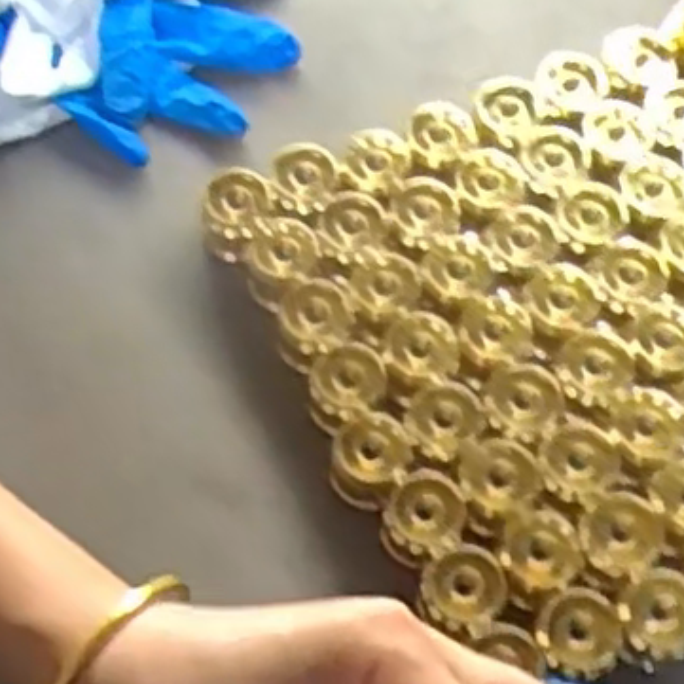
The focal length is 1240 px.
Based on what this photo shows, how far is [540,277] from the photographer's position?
523mm

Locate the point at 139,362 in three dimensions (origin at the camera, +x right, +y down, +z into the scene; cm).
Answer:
(-8.8, 0.9, 53.5)

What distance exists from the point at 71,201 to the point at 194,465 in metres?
0.13

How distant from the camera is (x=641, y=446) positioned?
49.1 cm

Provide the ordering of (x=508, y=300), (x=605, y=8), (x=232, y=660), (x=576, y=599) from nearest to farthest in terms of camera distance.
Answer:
(x=232, y=660), (x=576, y=599), (x=508, y=300), (x=605, y=8)

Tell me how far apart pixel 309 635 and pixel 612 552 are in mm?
217

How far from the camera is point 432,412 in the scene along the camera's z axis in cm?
49.7

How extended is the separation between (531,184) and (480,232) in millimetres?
37

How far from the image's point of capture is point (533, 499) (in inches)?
18.93

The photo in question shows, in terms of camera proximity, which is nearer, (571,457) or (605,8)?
(571,457)

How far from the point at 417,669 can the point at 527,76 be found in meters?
0.35

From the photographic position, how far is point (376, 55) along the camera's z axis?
59.3cm

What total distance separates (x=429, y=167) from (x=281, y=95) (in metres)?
0.09

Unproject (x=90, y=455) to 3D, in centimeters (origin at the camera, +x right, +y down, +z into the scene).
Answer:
(-10.9, 4.9, 53.4)

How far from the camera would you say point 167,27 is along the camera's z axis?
578 millimetres

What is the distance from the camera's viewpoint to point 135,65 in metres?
0.57

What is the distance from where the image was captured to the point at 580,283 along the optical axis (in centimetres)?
52.3

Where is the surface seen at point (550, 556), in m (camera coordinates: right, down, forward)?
(0.079, 0.081, 0.475)

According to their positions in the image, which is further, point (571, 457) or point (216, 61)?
point (216, 61)

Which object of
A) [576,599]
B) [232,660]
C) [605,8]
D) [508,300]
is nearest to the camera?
[232,660]

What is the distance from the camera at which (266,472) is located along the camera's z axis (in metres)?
0.52

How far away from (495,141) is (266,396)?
0.15m
